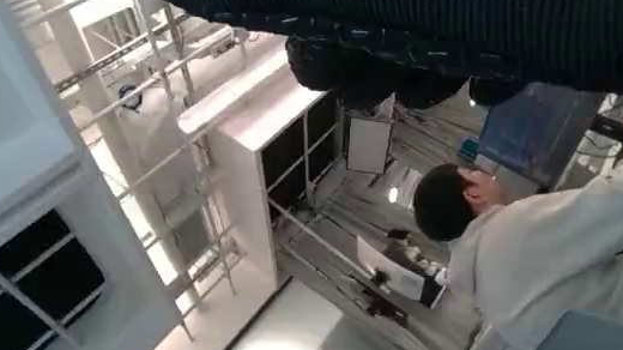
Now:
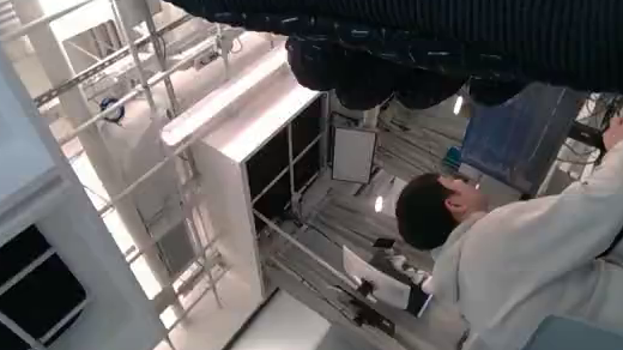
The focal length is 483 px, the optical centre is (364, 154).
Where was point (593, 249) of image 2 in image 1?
[615, 245]
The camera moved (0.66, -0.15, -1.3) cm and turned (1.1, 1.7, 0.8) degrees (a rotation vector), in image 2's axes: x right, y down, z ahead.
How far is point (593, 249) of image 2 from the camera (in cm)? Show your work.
Match in image 1: (615, 245)
Lens distortion: small
Without the rotation = (615, 245) rotated by (-1.1, -1.7, -0.8) degrees = (599, 250)
Parallax in x = 599 - 593 = 6 px, too small to triangulate
Depth ≈ 95.6 cm
